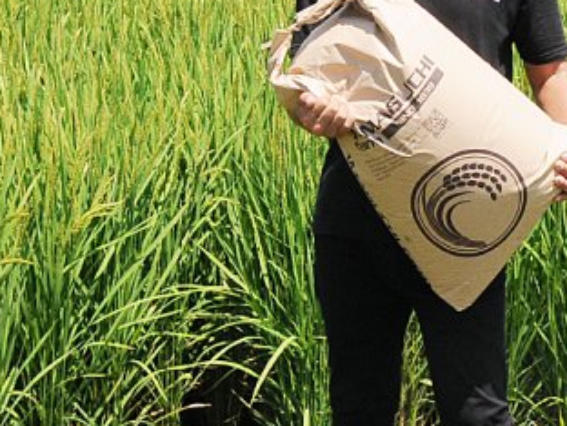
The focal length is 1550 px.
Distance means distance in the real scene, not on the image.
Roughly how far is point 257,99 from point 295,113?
1.55 metres

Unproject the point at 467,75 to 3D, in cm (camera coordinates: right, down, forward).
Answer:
(23, -17, 192)

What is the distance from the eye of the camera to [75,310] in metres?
2.89

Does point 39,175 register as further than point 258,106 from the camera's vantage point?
No

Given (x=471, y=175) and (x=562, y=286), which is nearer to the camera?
(x=471, y=175)

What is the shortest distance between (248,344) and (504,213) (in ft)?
4.20

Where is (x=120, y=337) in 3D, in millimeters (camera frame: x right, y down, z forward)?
(-299, 229, 2902)

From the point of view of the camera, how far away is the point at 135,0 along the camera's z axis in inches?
204

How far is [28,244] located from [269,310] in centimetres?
48

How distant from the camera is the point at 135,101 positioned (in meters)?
3.67

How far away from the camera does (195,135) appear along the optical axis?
329 centimetres

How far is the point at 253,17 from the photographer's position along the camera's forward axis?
4.78m

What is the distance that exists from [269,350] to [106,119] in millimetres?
608

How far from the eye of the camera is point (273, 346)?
2951 mm

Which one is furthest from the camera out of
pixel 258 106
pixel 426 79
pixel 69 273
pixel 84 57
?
pixel 84 57

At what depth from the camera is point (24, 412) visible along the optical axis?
2872 mm

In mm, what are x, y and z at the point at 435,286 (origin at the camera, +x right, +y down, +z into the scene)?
(199, 96, 2017)

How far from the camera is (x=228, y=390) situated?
3.20m

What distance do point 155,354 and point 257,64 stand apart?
1.26 m

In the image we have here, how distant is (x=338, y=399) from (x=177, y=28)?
2.80 meters

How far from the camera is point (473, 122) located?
75.7 inches

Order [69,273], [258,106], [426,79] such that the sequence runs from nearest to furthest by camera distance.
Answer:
[426,79] < [69,273] < [258,106]

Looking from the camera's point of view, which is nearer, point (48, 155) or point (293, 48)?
point (293, 48)
